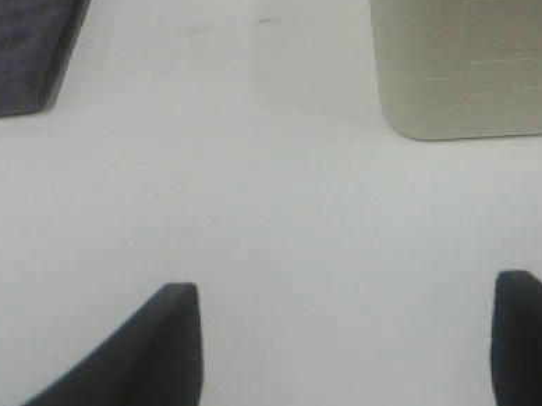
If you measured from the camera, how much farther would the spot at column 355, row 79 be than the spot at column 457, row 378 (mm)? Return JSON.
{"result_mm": 129}
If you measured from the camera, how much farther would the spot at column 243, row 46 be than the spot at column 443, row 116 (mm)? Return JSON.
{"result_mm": 100}
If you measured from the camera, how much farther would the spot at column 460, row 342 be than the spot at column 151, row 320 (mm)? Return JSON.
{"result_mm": 264}
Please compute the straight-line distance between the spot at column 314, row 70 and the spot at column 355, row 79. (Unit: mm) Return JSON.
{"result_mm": 32}
